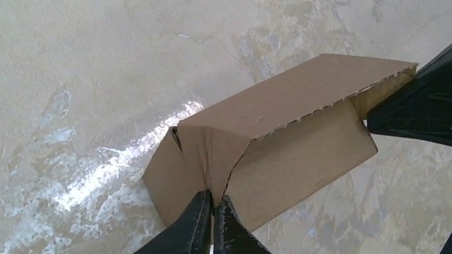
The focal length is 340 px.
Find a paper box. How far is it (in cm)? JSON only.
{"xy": [283, 138], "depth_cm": 17.8}
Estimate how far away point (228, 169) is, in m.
0.138
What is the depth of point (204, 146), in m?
0.157
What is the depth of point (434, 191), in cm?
35.9
